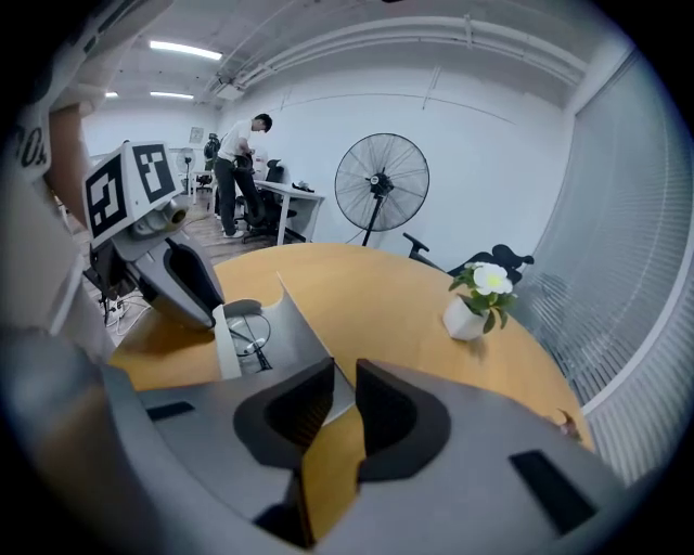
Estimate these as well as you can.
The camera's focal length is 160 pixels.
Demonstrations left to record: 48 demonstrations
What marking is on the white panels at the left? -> They have black and white square marker patterns.
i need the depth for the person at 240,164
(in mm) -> 1350
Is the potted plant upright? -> Yes, the potted plant is standing upright on the table.
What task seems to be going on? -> Two grippers seem to be handling a thin grey-white item over a wooden table.
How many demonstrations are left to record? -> There are 48 demonstrations left to record.
